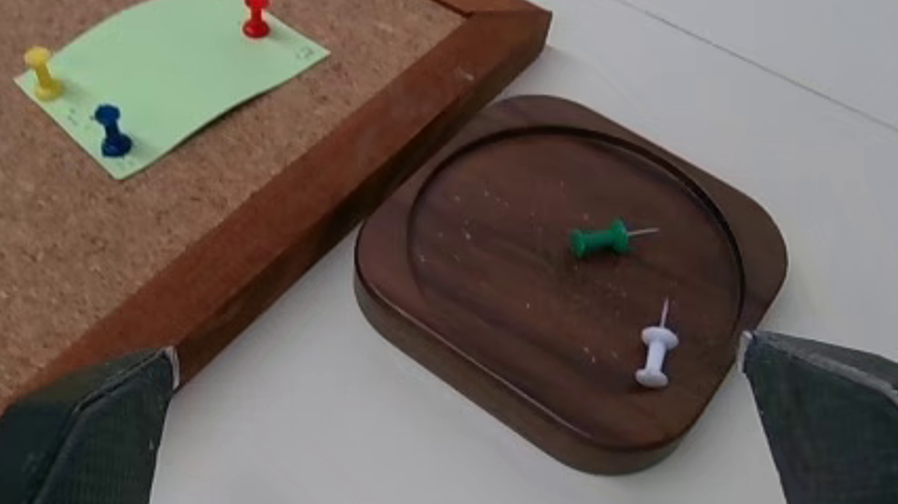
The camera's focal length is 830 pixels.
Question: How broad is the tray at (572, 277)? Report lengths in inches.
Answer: 3.5 inches

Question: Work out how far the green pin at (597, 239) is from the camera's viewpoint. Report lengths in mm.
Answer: 202 millimeters

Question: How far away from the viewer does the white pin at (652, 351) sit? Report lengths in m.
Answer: 0.184 meters

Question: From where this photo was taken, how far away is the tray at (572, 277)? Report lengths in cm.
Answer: 20.0 centimeters

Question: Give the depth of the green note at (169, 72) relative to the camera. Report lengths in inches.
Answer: 9.0 inches

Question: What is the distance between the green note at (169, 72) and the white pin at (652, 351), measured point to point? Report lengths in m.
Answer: 0.147 meters

